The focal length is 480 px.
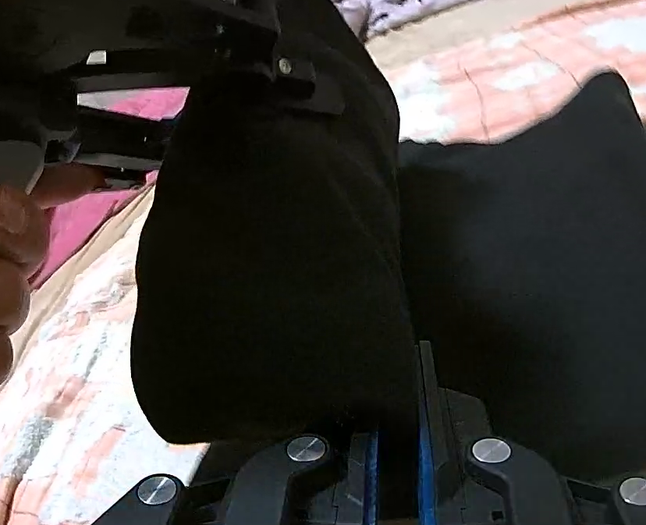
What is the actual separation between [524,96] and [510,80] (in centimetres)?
5.6

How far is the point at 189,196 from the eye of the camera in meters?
0.111

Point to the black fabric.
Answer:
[277, 256]

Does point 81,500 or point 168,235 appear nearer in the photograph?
point 168,235

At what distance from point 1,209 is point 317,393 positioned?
83 millimetres

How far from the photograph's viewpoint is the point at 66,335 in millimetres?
463

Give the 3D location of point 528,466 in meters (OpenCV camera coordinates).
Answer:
(0.033, 0.034, 0.069)

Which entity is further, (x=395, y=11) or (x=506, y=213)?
(x=395, y=11)

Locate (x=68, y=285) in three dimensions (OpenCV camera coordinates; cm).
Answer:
(-41.7, 4.2, 70.2)

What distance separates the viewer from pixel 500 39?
1.717ft

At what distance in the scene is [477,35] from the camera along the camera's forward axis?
0.598 metres

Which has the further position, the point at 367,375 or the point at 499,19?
the point at 499,19

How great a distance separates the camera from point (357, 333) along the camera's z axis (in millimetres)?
106

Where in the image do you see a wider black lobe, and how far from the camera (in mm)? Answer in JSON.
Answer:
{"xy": [597, 271], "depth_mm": 161}

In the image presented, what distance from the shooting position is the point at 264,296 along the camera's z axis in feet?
0.347

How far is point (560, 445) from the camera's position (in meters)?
0.127

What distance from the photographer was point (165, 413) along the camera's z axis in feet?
0.359

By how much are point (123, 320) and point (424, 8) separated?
0.799 m

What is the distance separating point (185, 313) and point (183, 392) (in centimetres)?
1.9
